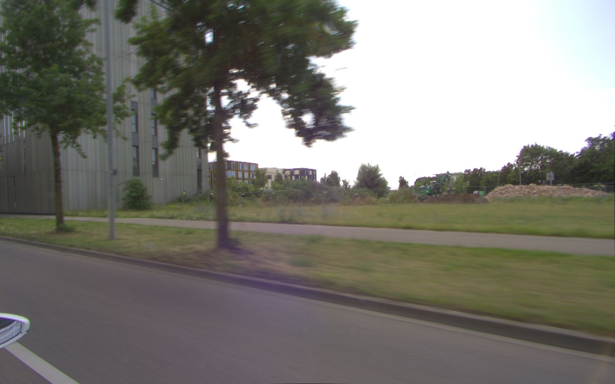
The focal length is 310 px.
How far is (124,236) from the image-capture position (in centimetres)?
1165

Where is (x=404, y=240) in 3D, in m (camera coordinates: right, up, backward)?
(2.96, -1.26, -9.65)

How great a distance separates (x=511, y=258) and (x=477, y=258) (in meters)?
0.69

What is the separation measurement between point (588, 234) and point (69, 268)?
13.7m

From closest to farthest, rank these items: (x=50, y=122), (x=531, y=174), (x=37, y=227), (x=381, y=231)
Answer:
(x=381, y=231) < (x=50, y=122) < (x=37, y=227) < (x=531, y=174)

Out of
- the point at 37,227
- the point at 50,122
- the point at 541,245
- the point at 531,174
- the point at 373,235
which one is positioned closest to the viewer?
the point at 541,245

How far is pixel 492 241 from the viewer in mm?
8986

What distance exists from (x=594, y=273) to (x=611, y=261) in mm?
1148

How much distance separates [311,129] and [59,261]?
6.89 m

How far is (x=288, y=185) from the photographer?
51.4 m

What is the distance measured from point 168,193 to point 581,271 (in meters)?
39.9

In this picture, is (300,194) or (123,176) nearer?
(123,176)

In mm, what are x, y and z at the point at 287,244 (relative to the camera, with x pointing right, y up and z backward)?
(-611, -1335, -9330)

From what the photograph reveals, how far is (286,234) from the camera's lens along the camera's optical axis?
11.0 meters

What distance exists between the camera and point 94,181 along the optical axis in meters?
31.9

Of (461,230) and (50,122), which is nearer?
(461,230)

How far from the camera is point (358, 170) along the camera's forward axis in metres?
77.4

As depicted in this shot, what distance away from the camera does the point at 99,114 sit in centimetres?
1176

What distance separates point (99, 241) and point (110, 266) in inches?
143

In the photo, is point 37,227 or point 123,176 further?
point 123,176

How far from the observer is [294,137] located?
736 centimetres

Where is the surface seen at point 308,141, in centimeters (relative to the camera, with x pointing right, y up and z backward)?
(1, 120, -696)

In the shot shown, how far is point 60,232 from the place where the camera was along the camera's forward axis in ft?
40.9
